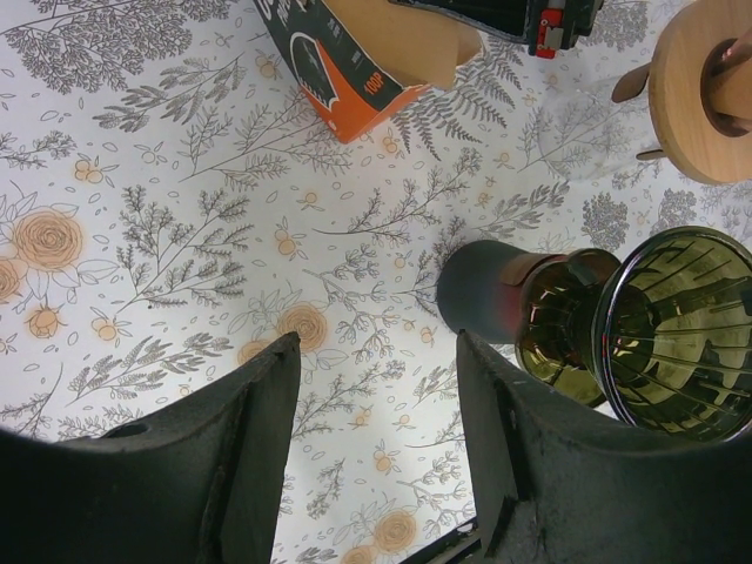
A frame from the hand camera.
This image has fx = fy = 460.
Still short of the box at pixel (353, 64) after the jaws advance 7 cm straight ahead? yes
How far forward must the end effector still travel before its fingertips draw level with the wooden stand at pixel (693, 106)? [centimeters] About 18.6 cm along the axis.
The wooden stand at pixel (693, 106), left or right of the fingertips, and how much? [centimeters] Looks like 19.7 cm right.
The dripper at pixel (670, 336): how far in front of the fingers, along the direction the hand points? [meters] 0.066 m in the pointing direction.
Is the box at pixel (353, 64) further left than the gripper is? yes
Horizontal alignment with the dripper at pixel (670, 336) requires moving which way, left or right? It's right for the dripper at pixel (670, 336).
